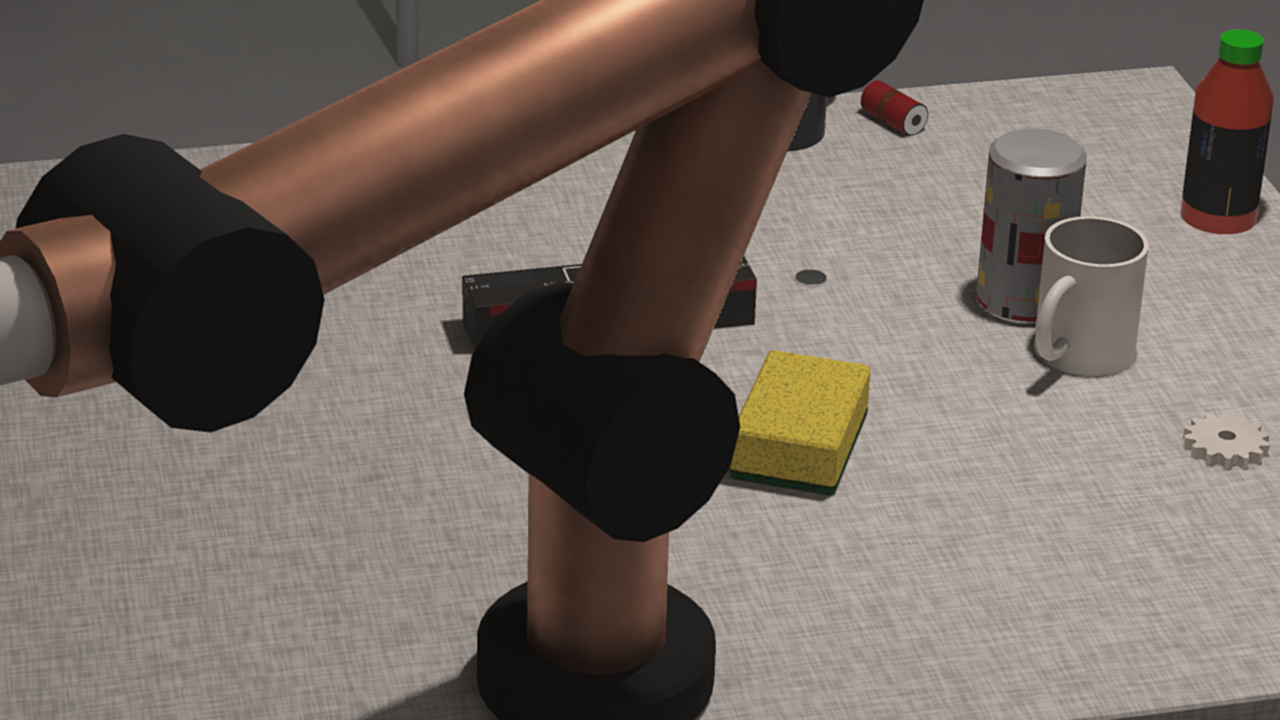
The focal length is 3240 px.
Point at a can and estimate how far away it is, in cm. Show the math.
Pixel: (1024, 215)
Endpoints: (1020, 324), (1040, 129)
Span in the image = √((1040 − 1020)² + (324 − 129)²) = 196 px
Physical span ≈ 13.4 cm
Distance = focal length × physical span ÷ span in the image = 3240 × 13.4 ÷ 196 = 221.5 cm
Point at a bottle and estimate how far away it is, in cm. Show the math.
Pixel: (1228, 139)
Endpoints: (1216, 233), (1243, 30)
Span in the image = √((1243 − 1216)² + (233 − 30)²) = 205 px
Physical span ≈ 15.0 cm
Distance = focal length × physical span ÷ span in the image = 3240 × 15.0 ÷ 205 = 237.1 cm
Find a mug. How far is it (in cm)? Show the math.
Pixel: (1090, 295)
Endpoints: (1082, 374), (1099, 217)
Span in the image = √((1099 − 1082)² + (374 − 217)²) = 158 px
Physical span ≈ 10.8 cm
Distance = focal length × physical span ÷ span in the image = 3240 × 10.8 ÷ 158 = 221.5 cm
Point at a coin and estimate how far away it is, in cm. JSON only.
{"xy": [811, 278], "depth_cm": 226.9}
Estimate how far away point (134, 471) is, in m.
2.04
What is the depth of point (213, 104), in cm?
396.0
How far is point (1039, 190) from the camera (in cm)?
216.6
